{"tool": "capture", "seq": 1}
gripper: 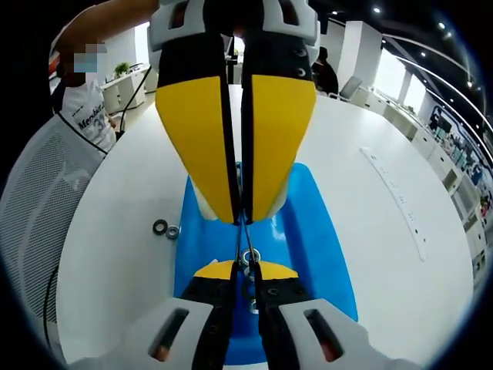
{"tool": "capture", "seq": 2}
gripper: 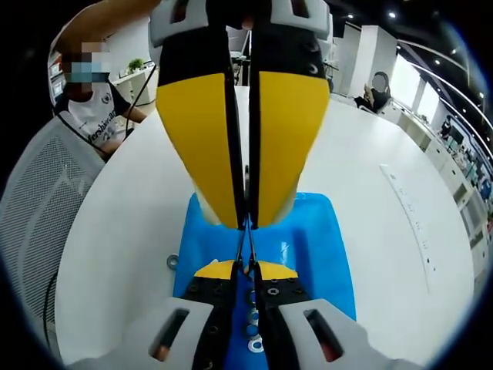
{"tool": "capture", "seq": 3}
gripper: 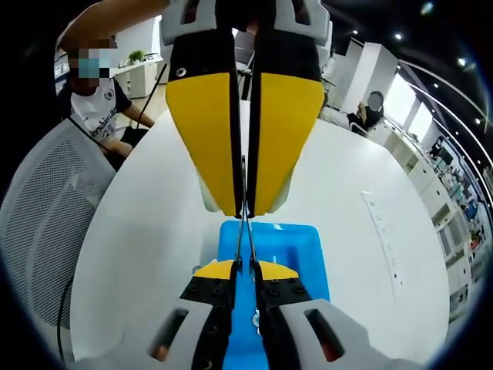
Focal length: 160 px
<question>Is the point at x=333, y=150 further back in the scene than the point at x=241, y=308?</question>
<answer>yep</answer>
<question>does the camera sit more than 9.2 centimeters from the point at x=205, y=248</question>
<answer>yep</answer>
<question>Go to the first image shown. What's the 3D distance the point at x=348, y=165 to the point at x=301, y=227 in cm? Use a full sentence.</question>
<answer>In the real scene, the point at x=348, y=165 and the point at x=301, y=227 are separated by 18.8 centimeters, point to point.</answer>
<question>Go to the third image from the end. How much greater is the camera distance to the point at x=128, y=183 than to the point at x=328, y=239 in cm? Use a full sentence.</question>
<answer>Depth-wise, the point at x=128, y=183 exceeds the point at x=328, y=239 by 8.2 centimeters.</answer>
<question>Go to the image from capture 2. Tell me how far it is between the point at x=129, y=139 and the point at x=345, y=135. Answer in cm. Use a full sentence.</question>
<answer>The straight-line distance between the point at x=129, y=139 and the point at x=345, y=135 is 51.3 centimeters.</answer>
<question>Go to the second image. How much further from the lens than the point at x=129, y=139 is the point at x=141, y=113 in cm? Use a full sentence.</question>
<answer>The point at x=141, y=113 is more remote from the camera than the point at x=129, y=139 by 36.1 centimeters.</answer>
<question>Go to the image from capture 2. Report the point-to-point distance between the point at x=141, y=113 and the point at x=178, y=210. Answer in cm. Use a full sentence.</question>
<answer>The estimated distance from the point at x=178, y=210 to the point at x=141, y=113 is 77.8 centimeters.</answer>
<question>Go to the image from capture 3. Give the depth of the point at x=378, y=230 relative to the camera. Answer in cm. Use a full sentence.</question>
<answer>The picture puts the point at x=378, y=230 at a depth of 27.9 centimeters.</answer>
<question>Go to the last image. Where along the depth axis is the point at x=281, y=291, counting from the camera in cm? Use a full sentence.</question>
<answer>The point at x=281, y=291 is at a depth of 6.9 centimeters.</answer>
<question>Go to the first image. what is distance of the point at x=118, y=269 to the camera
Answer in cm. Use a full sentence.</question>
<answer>The point at x=118, y=269 lies at roughly 11.9 centimeters from the camera.</answer>
